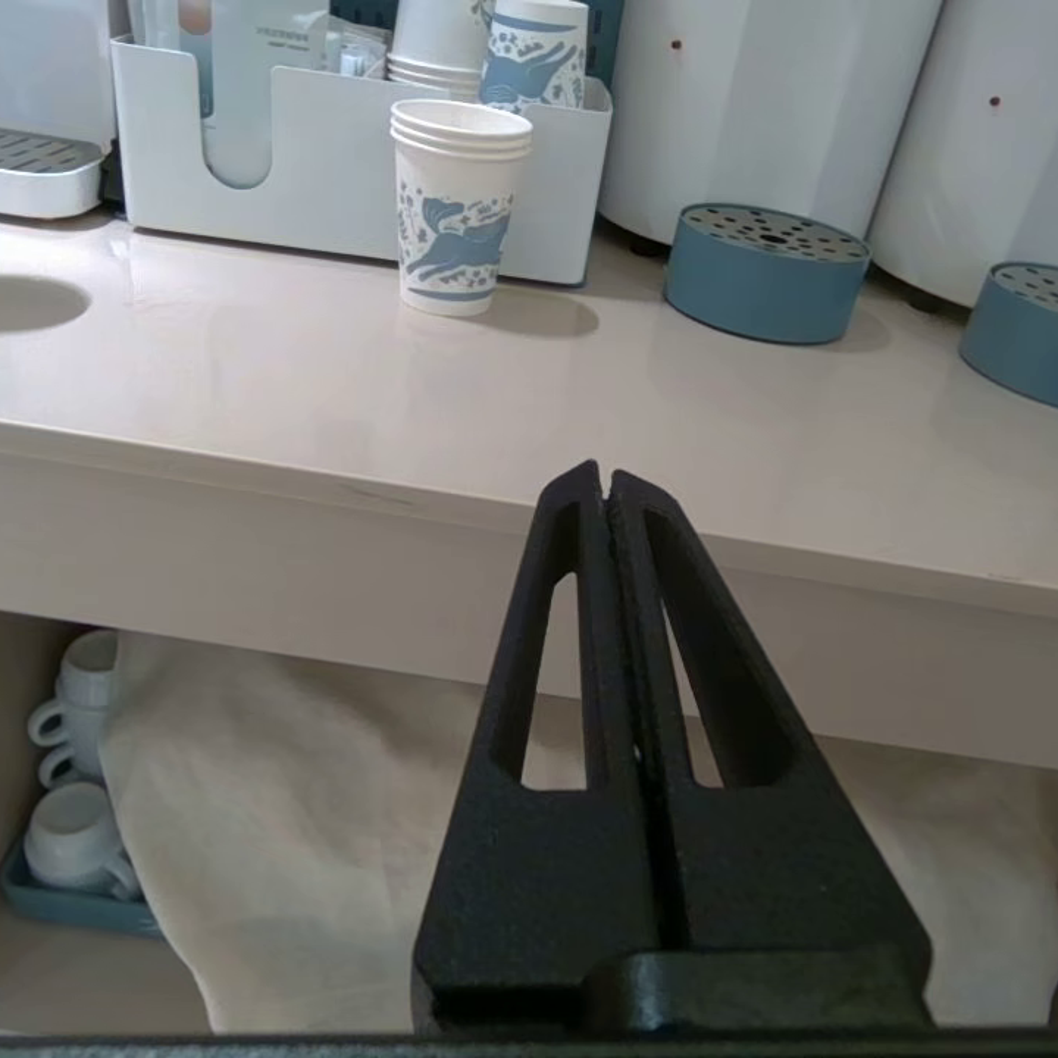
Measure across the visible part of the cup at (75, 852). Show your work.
Actual size ≈ 8.0 cm
Opposite edges: (53, 789), (89, 890)
Size in the image = √((89 − 53)² + (890 − 789)²) = 107 px
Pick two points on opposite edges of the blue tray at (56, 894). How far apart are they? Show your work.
Actual size ≈ 11.2 cm
Opposite edges: (2, 868), (138, 935)
Size in the image = √((138 − 2)² + (935 − 868)²) = 152 px
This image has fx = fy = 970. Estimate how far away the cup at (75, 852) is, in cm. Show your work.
Depth = focal length × actual size / size in the image = 970 × 8.0 / 107 = 72.5 cm
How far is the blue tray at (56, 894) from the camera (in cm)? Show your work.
Depth = focal length × actual size / size in the image = 970 × 11.2 / 152 = 71.5 cm
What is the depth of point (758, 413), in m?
0.478
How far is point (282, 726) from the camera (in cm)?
68.5
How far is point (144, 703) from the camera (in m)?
0.696
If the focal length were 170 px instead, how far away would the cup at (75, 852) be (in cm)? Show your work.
Depth = focal length × actual size / size in the image = 170 × 8.0 / 107 = 12.7 cm
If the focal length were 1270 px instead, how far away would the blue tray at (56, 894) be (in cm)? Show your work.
Depth = focal length × actual size / size in the image = 1270 × 11.2 / 152 = 93.6 cm
